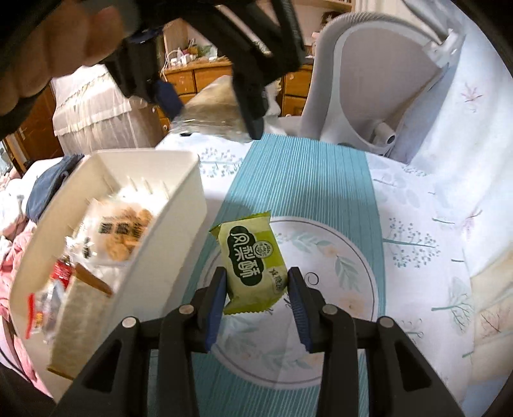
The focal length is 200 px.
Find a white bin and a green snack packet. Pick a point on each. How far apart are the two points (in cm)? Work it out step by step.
White bin: pixel (180, 225), depth: about 18.6 cm
Green snack packet: pixel (253, 263), depth: about 12.4 cm
Difference across the image: about 7.9 cm
Depth difference = 18.6 - 12.4 = 6.2 cm
Total distance = sqrt(difference across the image^2 + depth difference^2) = sqrt(7.9^2 + 6.2^2) = 10.0 cm
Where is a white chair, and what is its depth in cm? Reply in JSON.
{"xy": [369, 83], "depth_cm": 31.4}
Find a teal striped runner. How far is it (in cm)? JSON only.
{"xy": [305, 186], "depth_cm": 28.9}
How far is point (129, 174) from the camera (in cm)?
26.2
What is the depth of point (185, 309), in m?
0.075
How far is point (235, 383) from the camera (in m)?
0.141
